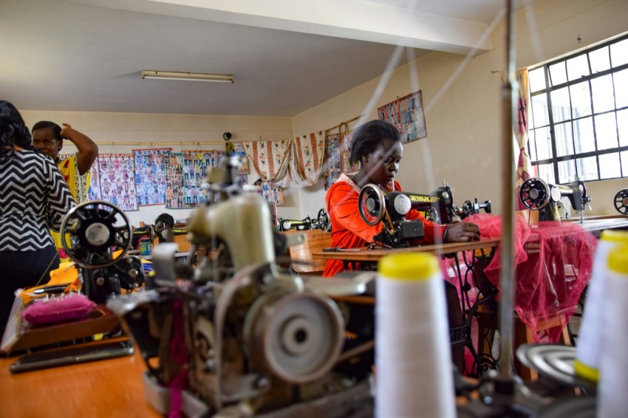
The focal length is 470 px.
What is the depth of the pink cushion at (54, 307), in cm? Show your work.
Endpoints: (22, 317), (94, 303)
Physical span ≈ 19.3 cm
Span in the image = sqrt((94 - 22)^2 + (317 - 303)^2) = 73 px
Distance = focal length * physical span / span in the image = 470 * 19.3 / 73 = 124.3 cm
